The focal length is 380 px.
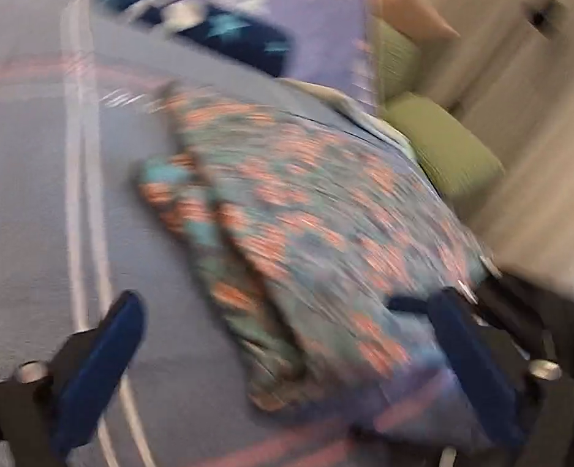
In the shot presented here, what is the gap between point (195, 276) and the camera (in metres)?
0.192

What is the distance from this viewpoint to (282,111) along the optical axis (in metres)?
0.466

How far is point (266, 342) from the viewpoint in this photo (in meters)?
0.168

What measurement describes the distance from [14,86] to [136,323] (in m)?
0.260

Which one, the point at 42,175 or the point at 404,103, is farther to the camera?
the point at 404,103

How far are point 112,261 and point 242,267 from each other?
2.64 inches

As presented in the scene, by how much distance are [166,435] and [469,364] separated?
109 mm

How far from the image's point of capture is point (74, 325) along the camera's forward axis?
0.453 feet

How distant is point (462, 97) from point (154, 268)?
173.4 cm

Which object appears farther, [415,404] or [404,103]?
[404,103]

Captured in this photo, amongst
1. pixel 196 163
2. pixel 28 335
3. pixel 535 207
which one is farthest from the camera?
pixel 535 207

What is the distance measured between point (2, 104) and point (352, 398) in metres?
0.306

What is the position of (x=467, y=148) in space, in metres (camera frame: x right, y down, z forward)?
(0.692, -0.310, 1.301)

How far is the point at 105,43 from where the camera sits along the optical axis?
34.7 centimetres

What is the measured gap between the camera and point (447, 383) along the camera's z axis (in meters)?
0.226

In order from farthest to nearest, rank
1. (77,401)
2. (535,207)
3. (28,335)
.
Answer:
1. (535,207)
2. (28,335)
3. (77,401)

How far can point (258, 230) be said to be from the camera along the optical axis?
22.4 cm

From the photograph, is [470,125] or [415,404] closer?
[415,404]

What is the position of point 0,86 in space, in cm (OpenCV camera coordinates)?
(-23.6, -11.2, 22.5)

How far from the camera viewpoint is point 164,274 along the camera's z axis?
0.598ft

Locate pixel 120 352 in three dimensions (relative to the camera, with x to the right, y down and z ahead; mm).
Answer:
(-45, 34, 94)

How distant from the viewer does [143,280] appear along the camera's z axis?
0.173m

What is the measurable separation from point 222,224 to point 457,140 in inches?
53.91
